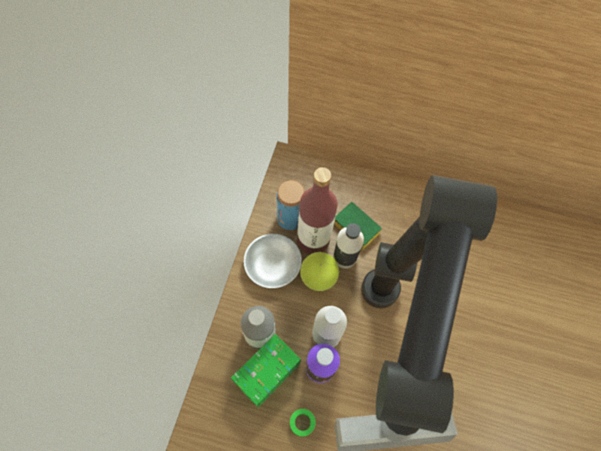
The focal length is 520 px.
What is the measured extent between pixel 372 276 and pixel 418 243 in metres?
0.429

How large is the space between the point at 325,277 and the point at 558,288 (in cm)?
53.9

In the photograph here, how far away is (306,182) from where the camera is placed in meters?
1.266

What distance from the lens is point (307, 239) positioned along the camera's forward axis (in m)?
1.119

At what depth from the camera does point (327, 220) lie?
40.62 inches

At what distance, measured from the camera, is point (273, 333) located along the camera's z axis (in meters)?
1.046

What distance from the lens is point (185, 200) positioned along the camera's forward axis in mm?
2031

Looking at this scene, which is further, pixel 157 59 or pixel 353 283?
pixel 157 59

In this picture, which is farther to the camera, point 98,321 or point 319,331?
point 98,321

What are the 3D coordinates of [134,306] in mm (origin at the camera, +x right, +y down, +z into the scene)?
(-595, 289, 1853)

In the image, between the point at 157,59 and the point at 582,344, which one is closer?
the point at 582,344

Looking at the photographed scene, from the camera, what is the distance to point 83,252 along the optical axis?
1.930 meters

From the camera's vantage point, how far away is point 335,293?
1.154m

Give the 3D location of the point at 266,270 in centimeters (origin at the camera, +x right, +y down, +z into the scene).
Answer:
(-7.7, 10.1, 116.7)

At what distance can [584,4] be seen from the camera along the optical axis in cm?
89.6

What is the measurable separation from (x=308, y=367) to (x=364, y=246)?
0.314 meters

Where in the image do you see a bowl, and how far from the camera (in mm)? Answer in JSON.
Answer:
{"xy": [273, 261], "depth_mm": 1176}

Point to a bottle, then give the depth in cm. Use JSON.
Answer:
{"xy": [322, 363], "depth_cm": 96.1}

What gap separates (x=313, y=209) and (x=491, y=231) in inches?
19.09
